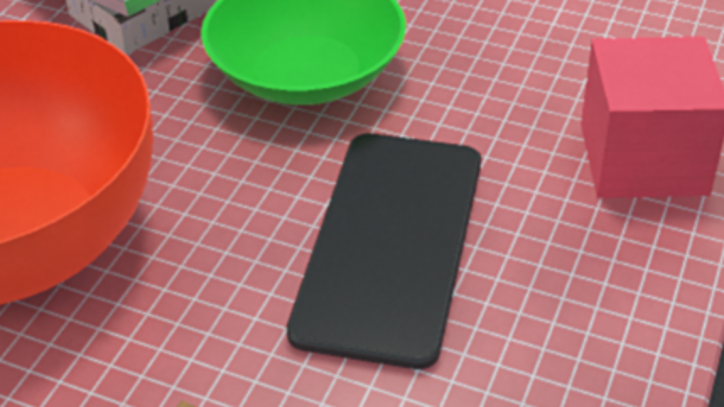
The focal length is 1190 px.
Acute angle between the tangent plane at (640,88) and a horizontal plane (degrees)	0°
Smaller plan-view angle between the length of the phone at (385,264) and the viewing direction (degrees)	14°
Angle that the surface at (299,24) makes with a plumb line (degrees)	53°
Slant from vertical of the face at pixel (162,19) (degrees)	0°
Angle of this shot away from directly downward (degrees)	46°
